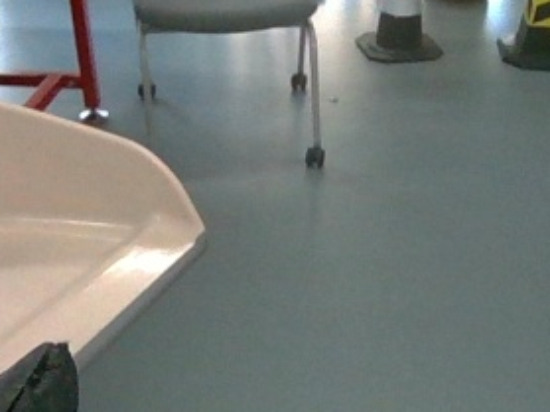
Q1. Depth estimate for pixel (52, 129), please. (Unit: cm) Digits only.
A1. 29.2

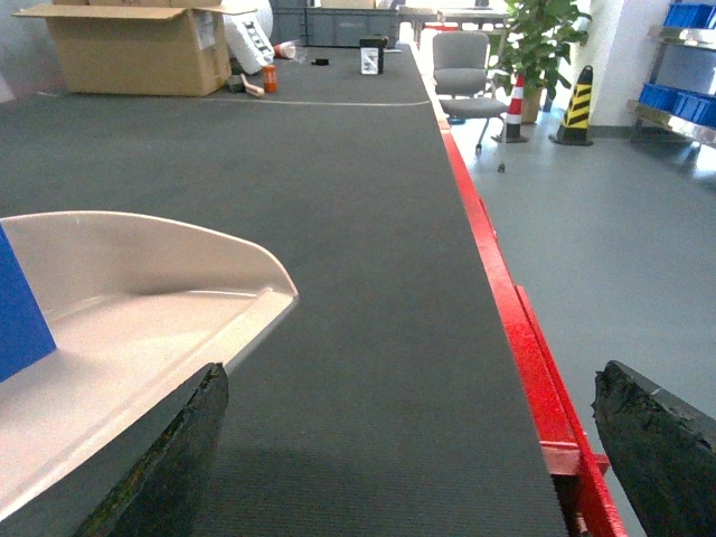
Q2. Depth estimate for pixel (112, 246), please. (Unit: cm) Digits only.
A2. 30.2

